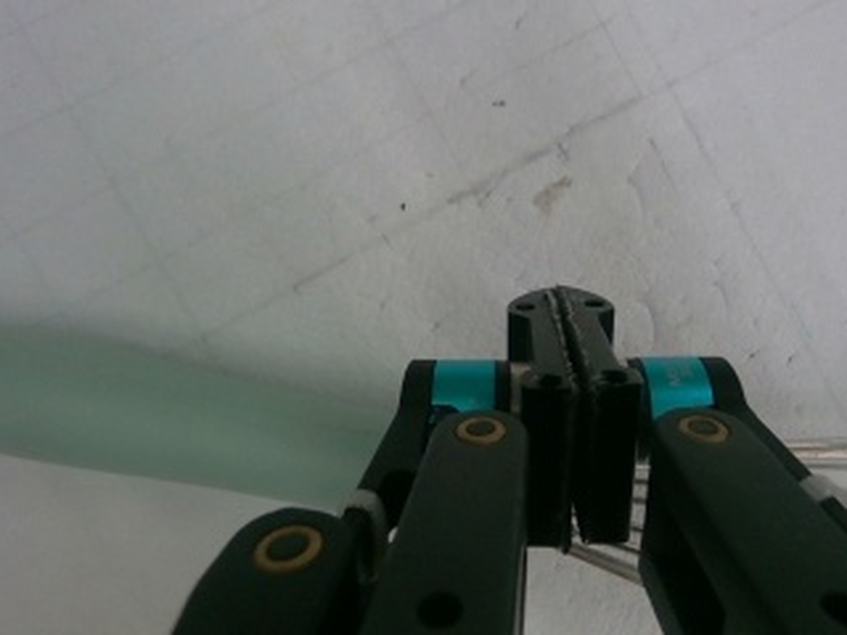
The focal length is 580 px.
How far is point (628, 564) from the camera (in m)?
0.14
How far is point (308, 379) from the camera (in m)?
0.13
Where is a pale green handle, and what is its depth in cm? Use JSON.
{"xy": [48, 395], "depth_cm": 12.6}
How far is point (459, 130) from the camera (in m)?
0.14
